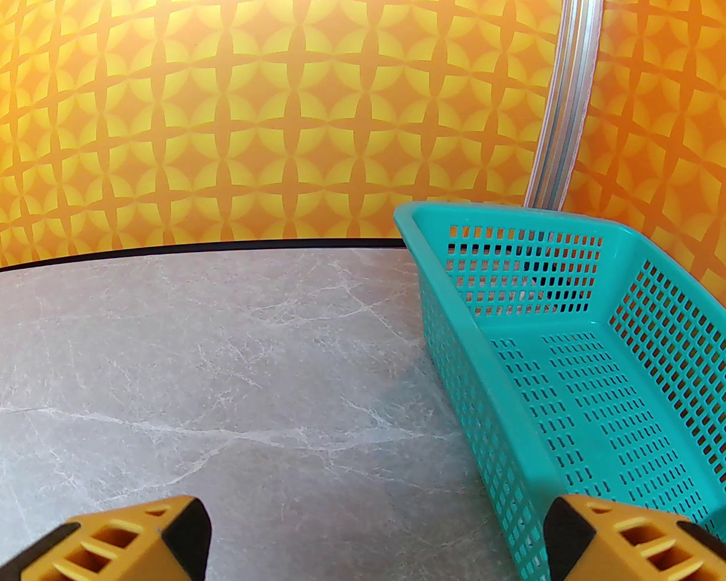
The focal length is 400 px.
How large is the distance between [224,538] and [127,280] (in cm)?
28.5

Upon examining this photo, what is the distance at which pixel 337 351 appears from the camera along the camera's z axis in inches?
11.52

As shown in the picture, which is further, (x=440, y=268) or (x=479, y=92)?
(x=479, y=92)

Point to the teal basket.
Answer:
(460, 358)

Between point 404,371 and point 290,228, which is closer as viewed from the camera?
point 404,371

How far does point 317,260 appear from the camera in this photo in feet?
1.313

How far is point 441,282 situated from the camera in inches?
8.33

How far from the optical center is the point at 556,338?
32.3 centimetres

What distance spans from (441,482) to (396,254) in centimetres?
25.7

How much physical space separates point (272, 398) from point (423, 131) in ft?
1.021

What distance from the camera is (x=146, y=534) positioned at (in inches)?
2.39

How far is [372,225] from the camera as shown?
1.495 ft

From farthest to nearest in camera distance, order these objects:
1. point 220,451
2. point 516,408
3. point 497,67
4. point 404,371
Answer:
point 497,67 → point 404,371 → point 220,451 → point 516,408

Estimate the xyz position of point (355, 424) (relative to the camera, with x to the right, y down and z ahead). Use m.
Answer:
(-0.004, 0.084, 0.241)

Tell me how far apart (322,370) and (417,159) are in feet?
0.859

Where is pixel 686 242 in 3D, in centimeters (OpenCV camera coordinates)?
(29.5, -5.0, 26.3)

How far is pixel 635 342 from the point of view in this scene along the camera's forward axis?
0.296 metres

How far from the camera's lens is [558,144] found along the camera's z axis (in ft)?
1.340
